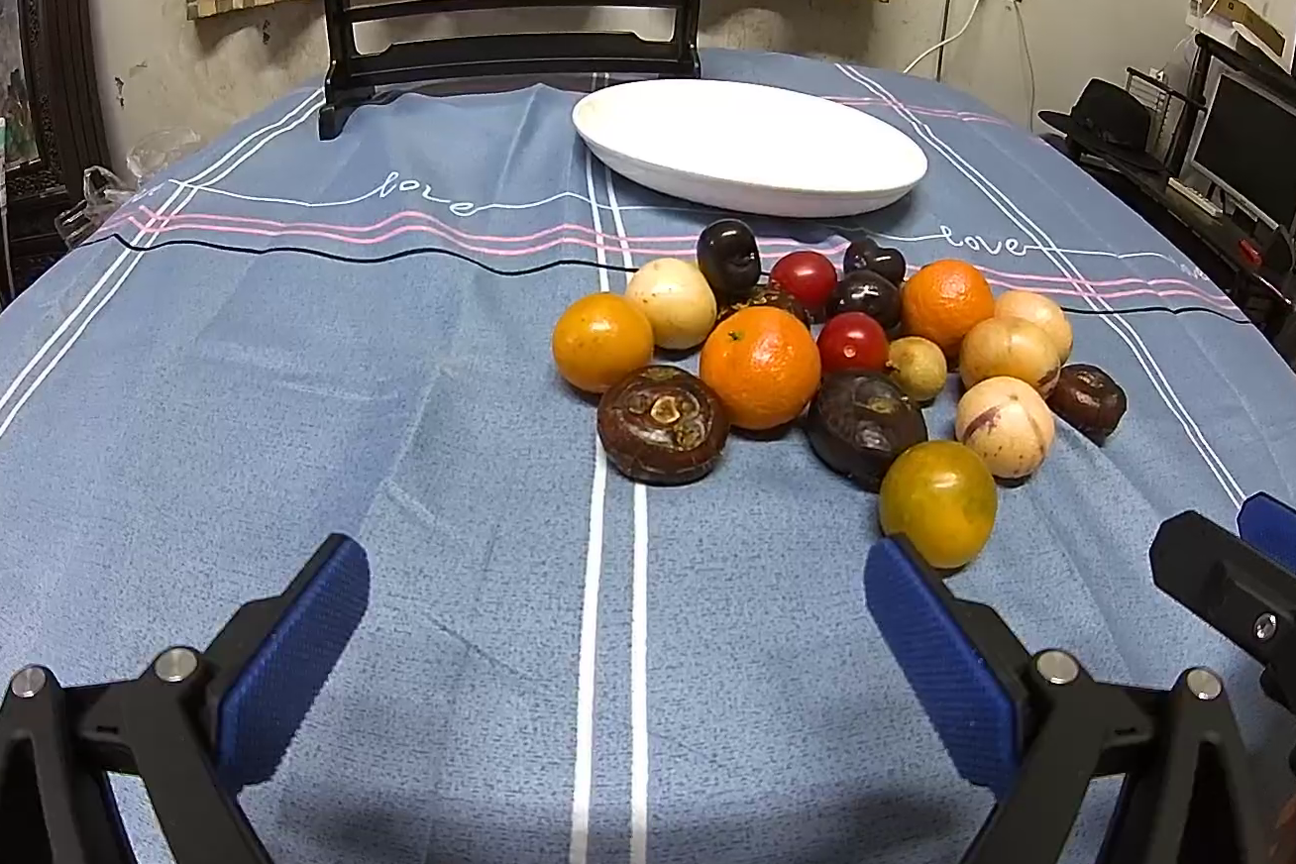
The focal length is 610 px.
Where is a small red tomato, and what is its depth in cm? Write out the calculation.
Location: (803, 272)
Edges: (783, 256), (830, 295)
Apparent size = sqrt((830 - 783)**2 + (295 - 256)**2) = 61 px
Actual size ~ 2.8 cm
Distance from the camera = focal length * actual size / apparent size = 610 * 2.8 / 61 = 28.0 cm
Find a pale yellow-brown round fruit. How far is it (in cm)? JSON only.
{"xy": [1001, 416], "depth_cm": 18.7}
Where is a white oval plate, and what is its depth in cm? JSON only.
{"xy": [748, 148], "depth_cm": 43.3}
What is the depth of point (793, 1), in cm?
104.6
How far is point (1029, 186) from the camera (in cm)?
41.6
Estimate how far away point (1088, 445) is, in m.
0.197
